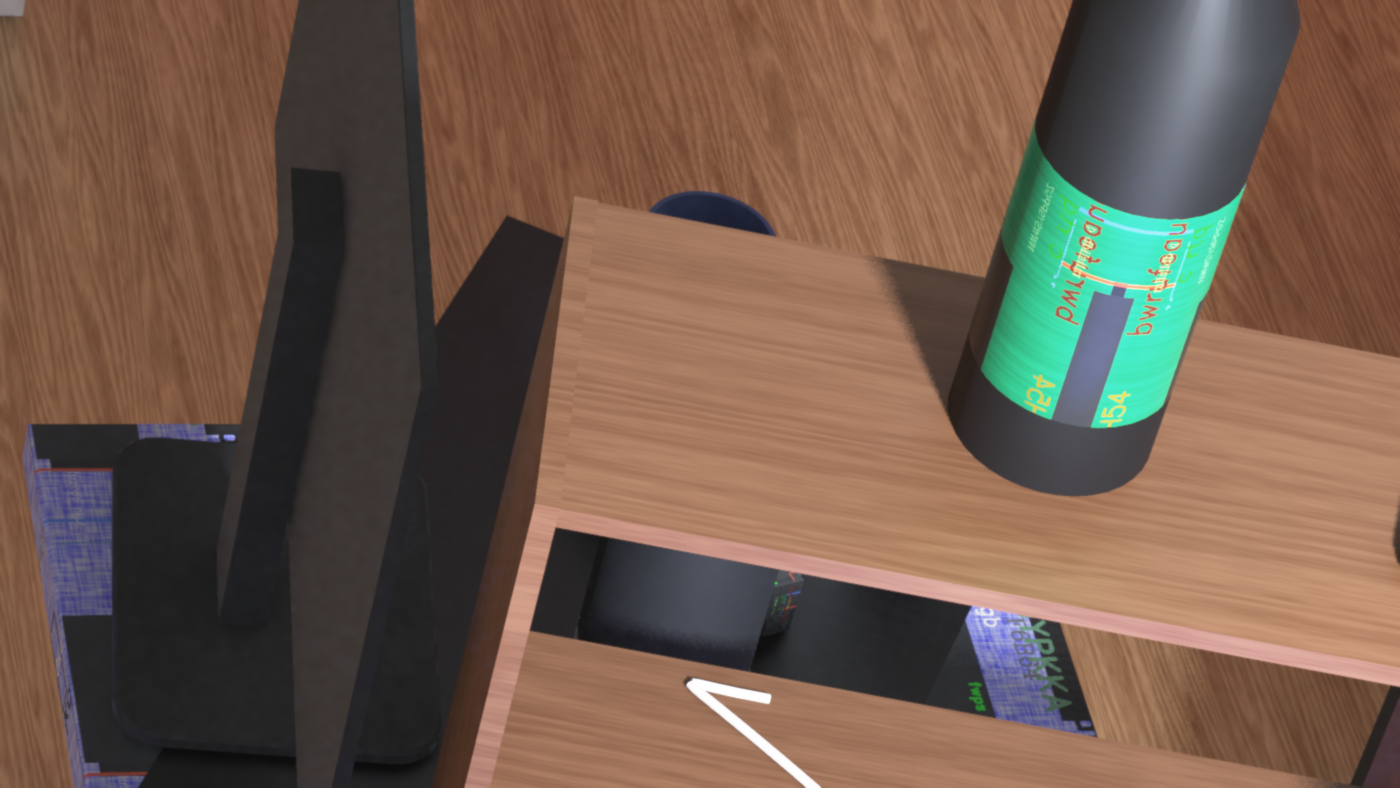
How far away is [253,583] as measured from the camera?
281.7 centimetres

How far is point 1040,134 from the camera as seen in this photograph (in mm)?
2165

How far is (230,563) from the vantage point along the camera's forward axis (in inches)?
110.44

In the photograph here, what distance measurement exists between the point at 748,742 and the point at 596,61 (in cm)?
215.7

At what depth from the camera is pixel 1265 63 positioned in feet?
6.909

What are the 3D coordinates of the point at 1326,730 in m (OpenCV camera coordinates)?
(0.480, 0.258, 4.179)

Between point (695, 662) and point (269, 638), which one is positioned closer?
point (695, 662)

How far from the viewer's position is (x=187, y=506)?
9.491 ft

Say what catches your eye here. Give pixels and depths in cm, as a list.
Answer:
- monitor [315,458]: 271.0 cm

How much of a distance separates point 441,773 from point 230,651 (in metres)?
0.337

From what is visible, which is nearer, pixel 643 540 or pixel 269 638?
pixel 643 540

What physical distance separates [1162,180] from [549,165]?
236.9cm

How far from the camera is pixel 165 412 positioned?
4.181 m

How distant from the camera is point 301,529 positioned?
2.740 meters

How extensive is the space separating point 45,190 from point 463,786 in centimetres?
209.8

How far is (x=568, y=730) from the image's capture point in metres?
2.464

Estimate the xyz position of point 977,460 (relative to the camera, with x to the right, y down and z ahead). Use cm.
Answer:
(11.5, 2.8, 225.7)

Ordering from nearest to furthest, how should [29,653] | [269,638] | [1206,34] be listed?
[1206,34], [269,638], [29,653]
